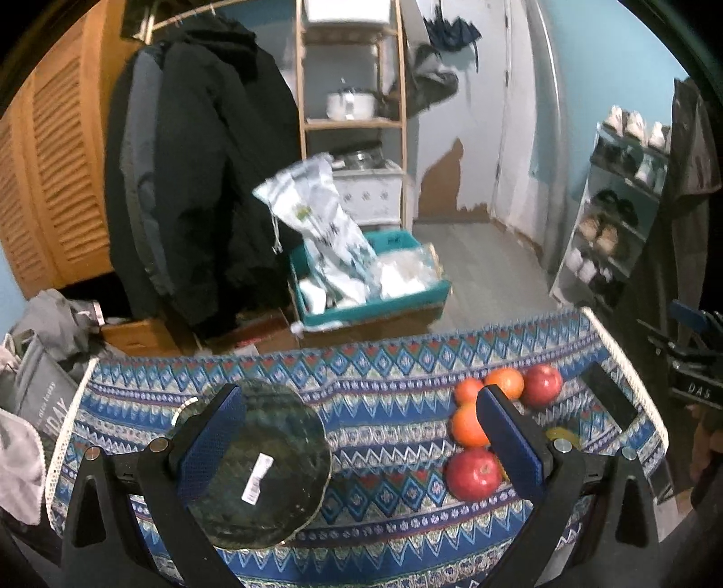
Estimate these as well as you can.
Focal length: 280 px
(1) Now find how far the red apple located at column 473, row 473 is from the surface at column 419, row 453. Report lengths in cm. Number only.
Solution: 8.6
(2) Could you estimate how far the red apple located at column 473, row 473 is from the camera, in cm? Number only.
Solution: 25.3
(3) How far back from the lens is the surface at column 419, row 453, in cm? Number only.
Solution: 32.2
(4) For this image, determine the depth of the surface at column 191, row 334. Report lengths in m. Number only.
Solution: 0.863
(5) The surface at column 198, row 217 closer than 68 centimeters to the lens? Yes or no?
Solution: yes
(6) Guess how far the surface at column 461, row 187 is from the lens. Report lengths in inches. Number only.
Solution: 64.1
